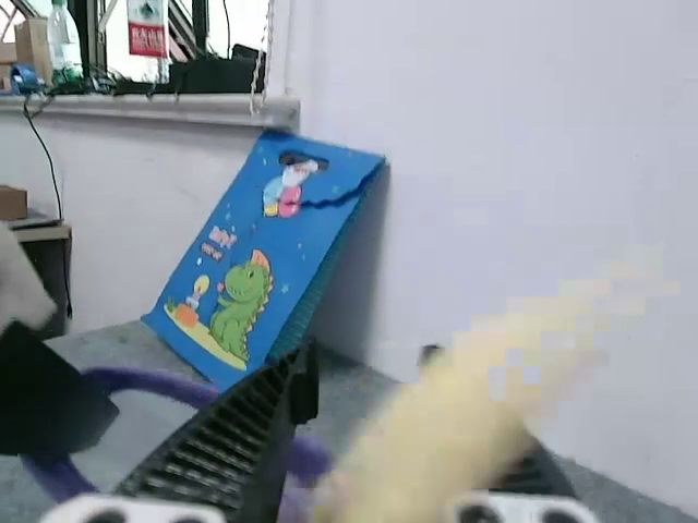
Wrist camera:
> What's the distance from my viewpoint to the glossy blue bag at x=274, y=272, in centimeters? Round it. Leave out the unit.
48
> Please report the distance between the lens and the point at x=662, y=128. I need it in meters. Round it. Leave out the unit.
0.33
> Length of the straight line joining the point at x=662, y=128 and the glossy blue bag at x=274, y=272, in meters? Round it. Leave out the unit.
0.34
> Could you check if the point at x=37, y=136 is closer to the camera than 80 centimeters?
no
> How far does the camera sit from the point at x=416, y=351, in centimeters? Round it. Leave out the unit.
49
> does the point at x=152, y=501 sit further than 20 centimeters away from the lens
no
